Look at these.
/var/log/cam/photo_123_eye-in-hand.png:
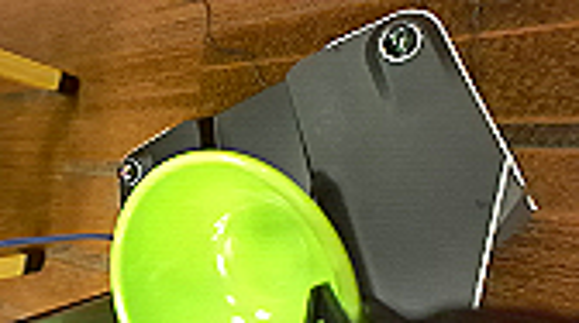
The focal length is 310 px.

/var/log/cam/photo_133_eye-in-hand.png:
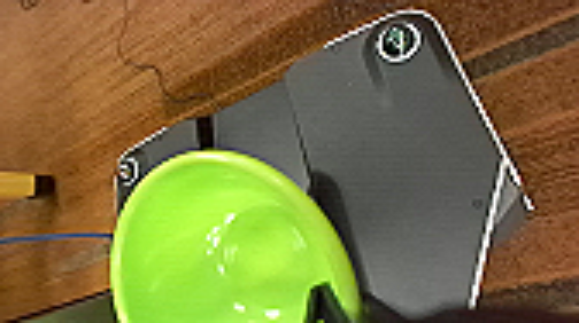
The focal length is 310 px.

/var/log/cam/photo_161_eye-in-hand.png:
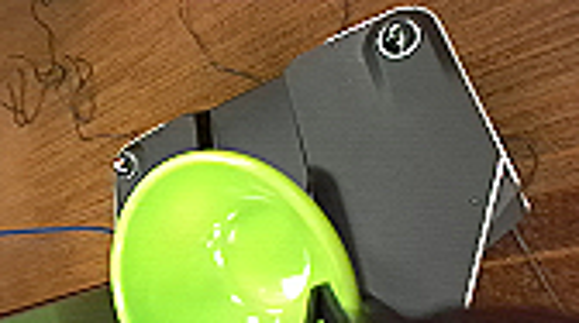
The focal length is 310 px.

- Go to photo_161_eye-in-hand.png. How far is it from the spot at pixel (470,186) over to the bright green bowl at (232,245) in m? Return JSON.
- {"estimate_m": 0.309}
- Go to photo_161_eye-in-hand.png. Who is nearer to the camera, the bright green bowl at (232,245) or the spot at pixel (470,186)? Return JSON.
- {"estimate": "bright green bowl at (232,245)"}
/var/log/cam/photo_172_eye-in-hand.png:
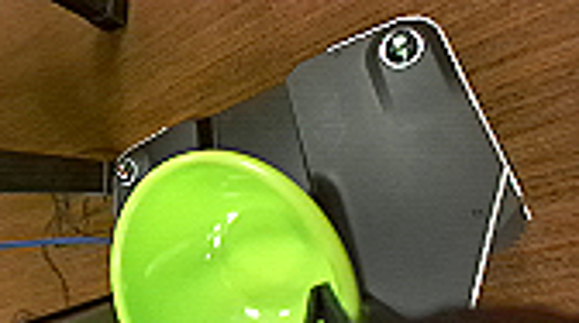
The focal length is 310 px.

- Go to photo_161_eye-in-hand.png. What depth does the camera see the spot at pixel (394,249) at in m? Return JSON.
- {"estimate_m": 0.380}
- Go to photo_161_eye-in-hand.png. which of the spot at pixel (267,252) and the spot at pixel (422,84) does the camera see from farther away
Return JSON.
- {"estimate": "spot at pixel (422,84)"}
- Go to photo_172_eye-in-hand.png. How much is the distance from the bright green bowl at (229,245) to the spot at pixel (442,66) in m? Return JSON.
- {"estimate_m": 0.373}
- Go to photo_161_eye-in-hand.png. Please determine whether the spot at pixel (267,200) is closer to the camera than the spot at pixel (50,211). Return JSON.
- {"estimate": true}
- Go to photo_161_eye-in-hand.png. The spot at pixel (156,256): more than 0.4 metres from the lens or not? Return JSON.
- {"estimate": false}
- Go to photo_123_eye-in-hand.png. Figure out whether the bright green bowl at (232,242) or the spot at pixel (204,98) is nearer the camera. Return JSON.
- {"estimate": "bright green bowl at (232,242)"}
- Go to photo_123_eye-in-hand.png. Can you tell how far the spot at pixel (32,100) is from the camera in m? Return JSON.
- {"estimate_m": 1.304}
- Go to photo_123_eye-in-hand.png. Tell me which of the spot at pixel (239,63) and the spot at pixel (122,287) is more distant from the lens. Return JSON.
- {"estimate": "spot at pixel (239,63)"}
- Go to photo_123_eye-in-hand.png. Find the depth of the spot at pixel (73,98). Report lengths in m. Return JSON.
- {"estimate_m": 1.182}
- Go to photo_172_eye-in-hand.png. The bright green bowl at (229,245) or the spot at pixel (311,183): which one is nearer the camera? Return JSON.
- {"estimate": "bright green bowl at (229,245)"}
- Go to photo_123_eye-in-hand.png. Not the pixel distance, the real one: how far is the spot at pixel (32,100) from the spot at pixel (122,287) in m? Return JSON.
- {"estimate_m": 1.574}
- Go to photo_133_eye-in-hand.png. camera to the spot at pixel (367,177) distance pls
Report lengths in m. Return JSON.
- {"estimate_m": 0.416}
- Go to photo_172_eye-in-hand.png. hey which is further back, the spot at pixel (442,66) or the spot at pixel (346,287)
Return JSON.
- {"estimate": "spot at pixel (442,66)"}
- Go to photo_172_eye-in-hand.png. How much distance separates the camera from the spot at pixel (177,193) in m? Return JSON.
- {"estimate_m": 0.144}
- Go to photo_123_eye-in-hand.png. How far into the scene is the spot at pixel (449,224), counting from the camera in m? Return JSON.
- {"estimate_m": 0.373}
